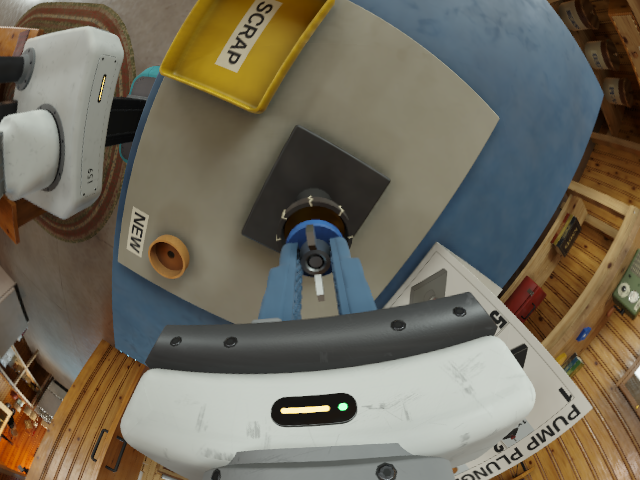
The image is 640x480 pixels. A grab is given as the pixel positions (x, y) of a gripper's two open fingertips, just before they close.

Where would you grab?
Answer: [[151, 232], [191, 275]]

